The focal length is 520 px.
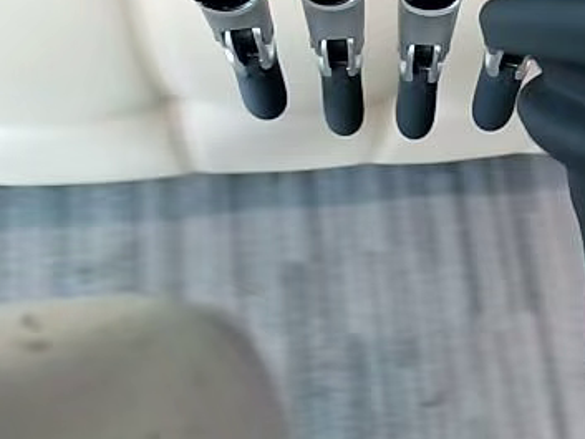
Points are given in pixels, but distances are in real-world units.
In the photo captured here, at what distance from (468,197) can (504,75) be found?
60.3cm

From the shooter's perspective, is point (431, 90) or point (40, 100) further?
point (40, 100)

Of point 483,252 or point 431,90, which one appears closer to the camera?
point 431,90

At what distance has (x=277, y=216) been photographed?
0.713m

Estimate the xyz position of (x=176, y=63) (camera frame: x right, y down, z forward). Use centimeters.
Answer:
(-10.1, -14.0, 49.5)

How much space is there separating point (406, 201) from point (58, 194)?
1.495ft

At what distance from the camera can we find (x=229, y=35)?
0.535 feet

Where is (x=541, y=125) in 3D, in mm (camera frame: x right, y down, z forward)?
(29, -11, 57)

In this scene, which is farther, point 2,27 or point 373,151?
point 373,151

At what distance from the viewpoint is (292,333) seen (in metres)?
0.672

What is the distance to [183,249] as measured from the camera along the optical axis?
708 millimetres

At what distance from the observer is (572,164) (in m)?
0.055

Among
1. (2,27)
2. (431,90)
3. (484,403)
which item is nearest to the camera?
(431,90)

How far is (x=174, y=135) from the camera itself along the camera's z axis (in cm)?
60.1

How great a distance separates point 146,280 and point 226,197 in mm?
145

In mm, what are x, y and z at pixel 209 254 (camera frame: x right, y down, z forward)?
(-105, 46, 704)

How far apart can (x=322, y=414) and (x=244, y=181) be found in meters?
0.322

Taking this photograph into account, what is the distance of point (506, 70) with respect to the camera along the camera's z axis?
0.446 feet

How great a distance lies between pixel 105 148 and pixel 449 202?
43.9cm

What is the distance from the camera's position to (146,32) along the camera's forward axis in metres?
0.461

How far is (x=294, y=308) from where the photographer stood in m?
0.681

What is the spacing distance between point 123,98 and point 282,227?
0.258 metres

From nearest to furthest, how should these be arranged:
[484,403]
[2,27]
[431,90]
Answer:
[431,90]
[2,27]
[484,403]
